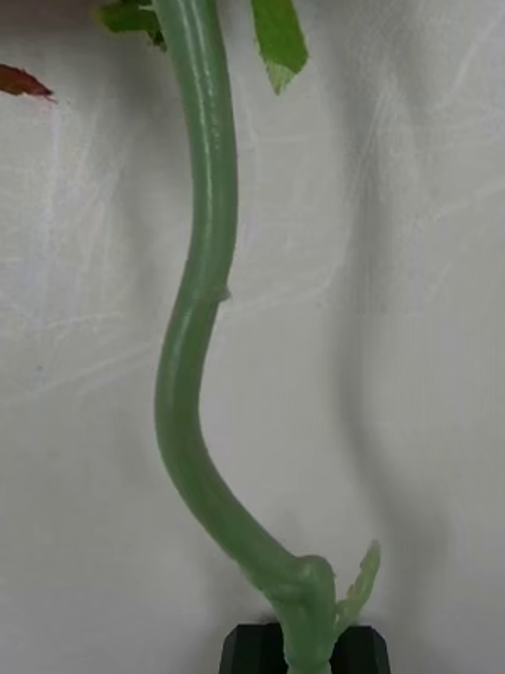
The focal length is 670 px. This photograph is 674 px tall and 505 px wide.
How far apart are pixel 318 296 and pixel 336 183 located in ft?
0.059

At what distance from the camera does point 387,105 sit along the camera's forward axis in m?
0.099

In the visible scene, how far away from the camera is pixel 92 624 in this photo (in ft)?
0.388

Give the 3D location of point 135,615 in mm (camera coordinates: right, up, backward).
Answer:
(-20, -48, -117)

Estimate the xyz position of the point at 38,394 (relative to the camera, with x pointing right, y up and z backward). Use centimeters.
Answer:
(-3.5, -0.9, -11.3)

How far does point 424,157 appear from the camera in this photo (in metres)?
0.099

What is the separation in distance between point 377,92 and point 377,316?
3.5 cm

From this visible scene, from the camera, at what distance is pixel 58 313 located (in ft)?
0.363

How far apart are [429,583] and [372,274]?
0.052 meters

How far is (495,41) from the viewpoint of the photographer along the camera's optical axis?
95 millimetres

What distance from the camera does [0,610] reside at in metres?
0.120

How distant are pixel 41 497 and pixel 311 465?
0.152 feet

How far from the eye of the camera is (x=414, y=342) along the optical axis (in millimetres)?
103

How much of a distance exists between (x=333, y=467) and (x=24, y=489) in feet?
0.172

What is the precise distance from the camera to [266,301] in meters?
0.106

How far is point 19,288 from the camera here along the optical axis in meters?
0.111

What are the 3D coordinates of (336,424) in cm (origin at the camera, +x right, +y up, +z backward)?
(1.4, -1.4, -10.7)
